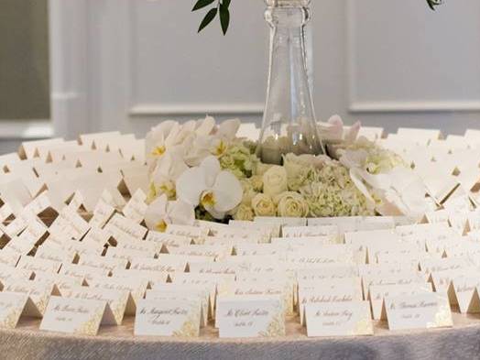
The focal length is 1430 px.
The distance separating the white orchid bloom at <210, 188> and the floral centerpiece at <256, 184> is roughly 0.3ft.
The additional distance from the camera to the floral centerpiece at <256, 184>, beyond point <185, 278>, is 1.4ft.
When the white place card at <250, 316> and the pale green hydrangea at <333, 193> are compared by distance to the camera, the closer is the white place card.
